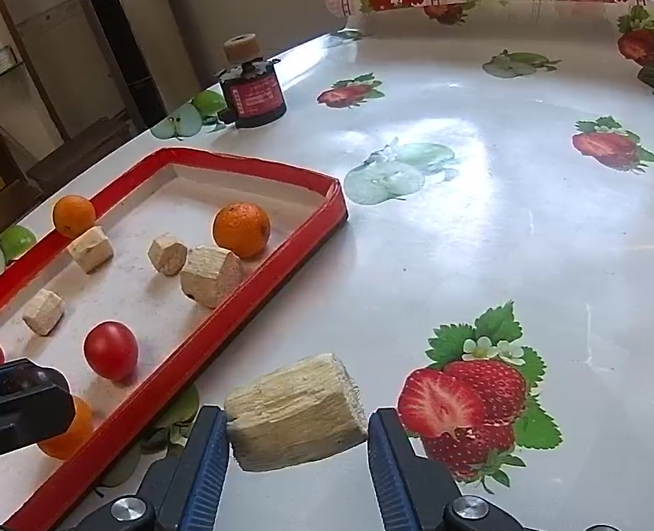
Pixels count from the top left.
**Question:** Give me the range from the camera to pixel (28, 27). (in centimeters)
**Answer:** 162.1 cm

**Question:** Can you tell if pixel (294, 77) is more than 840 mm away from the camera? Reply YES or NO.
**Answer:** NO

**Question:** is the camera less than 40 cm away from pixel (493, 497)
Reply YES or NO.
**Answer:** YES

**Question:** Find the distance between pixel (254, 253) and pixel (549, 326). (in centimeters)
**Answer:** 17.8 cm

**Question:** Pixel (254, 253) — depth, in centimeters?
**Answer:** 29.1 cm

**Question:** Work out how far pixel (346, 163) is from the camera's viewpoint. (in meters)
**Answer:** 0.368 m

